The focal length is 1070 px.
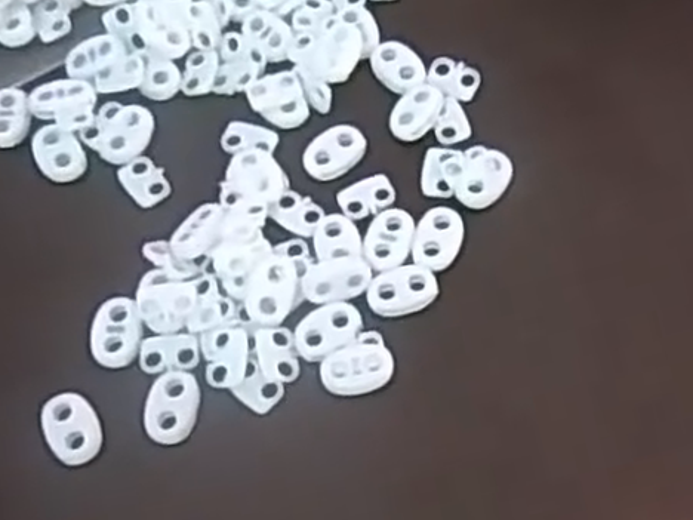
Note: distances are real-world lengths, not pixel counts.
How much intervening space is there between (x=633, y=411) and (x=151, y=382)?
0.150m

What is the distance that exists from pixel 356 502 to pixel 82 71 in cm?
18.1

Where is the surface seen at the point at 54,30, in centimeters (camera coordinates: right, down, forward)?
(-10.3, -8.2, 39.7)

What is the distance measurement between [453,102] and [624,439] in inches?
5.16

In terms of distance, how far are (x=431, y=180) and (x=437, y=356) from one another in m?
0.064

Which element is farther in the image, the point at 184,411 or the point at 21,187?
the point at 21,187

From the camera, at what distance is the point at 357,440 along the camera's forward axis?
0.329 m

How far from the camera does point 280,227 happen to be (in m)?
0.359

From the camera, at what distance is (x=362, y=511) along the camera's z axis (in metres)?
0.321

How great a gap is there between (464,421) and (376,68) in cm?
13.2

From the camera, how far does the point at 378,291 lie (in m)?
0.345

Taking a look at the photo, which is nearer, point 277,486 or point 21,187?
point 277,486

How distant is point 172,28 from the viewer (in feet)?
1.283

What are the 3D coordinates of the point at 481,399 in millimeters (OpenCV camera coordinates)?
(43, 43, 331)

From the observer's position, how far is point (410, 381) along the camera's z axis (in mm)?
335

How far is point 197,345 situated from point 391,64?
0.121 metres

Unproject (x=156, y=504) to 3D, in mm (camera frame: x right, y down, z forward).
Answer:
(-55, 73, 329)

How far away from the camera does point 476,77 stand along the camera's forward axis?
0.380 meters

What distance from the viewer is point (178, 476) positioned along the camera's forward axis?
0.331 metres

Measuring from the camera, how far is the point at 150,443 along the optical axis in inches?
13.16
